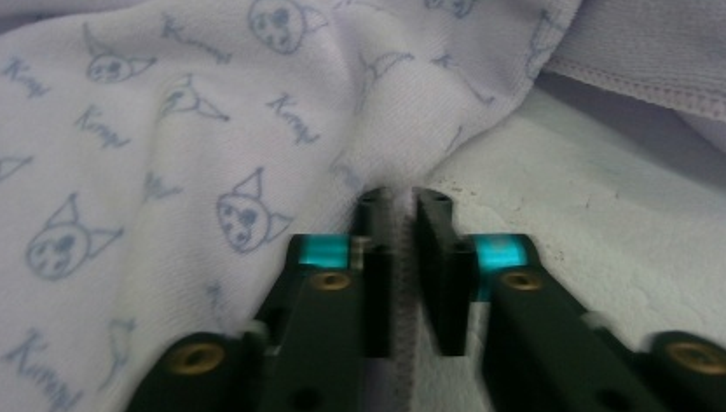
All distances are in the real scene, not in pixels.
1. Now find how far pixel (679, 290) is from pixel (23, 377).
16.6 cm
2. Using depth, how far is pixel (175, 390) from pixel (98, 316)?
5.2 cm
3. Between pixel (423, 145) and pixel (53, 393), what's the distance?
10.5 cm
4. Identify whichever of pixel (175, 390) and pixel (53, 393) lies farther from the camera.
pixel (53, 393)
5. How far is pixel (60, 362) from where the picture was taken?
8.3 cm
